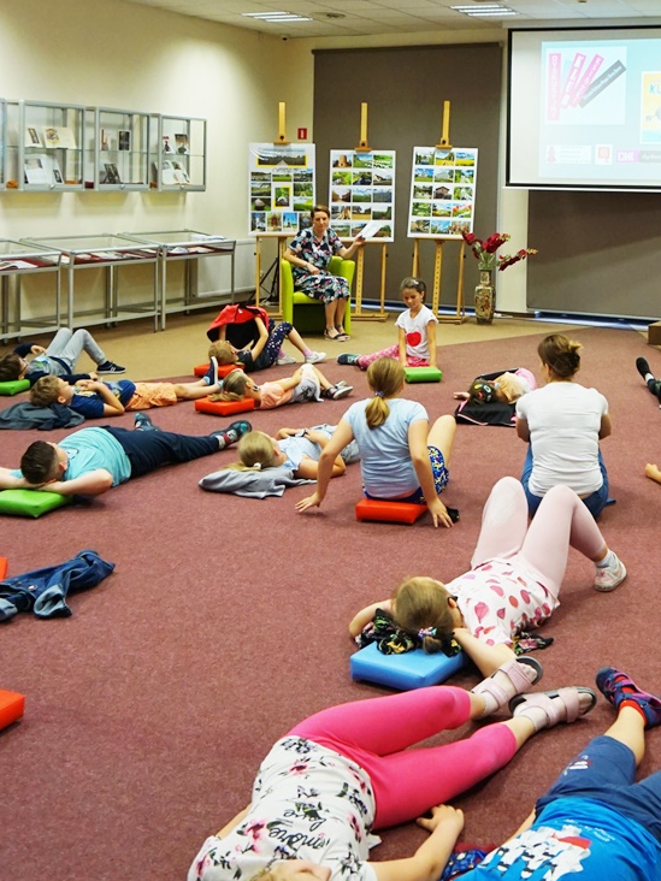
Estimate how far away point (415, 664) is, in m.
3.752
